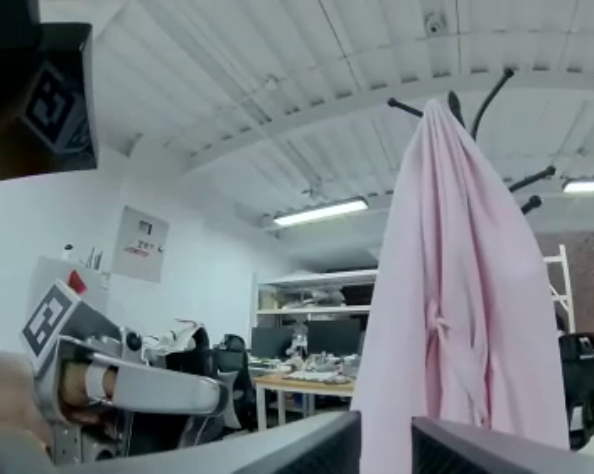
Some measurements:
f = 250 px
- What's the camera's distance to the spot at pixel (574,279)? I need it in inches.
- Estimated at 126 in.
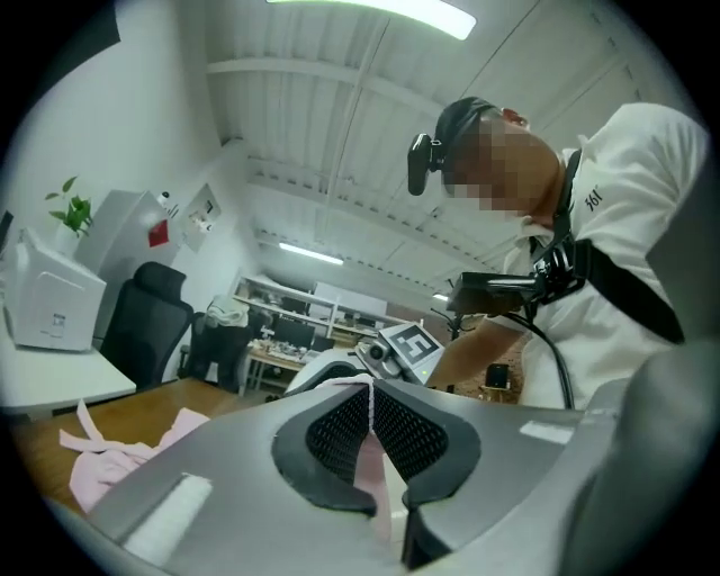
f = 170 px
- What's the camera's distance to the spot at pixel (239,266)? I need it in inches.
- Estimated at 109 in.
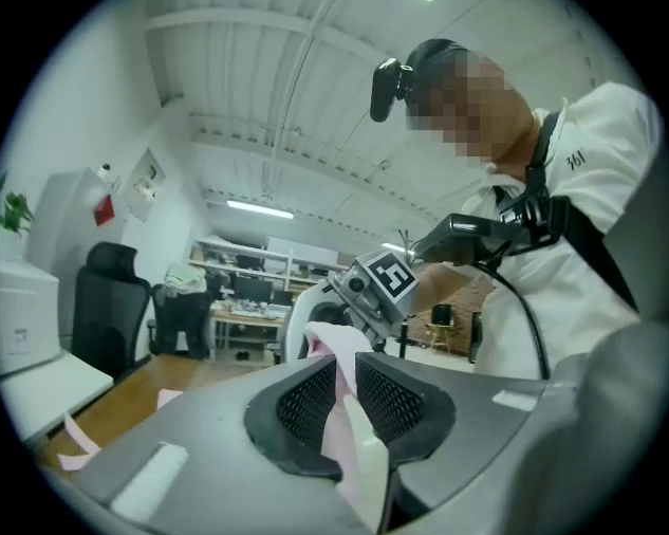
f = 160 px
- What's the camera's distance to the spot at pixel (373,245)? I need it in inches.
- Estimated at 176 in.
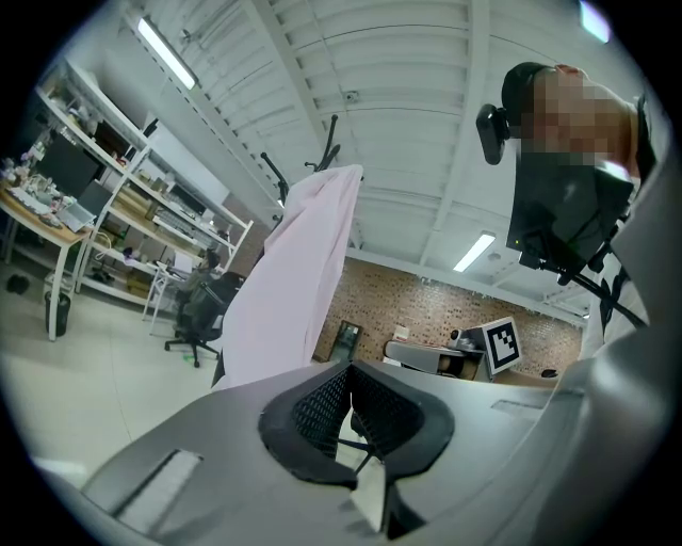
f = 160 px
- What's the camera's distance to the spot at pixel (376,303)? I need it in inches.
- Estimated at 126 in.
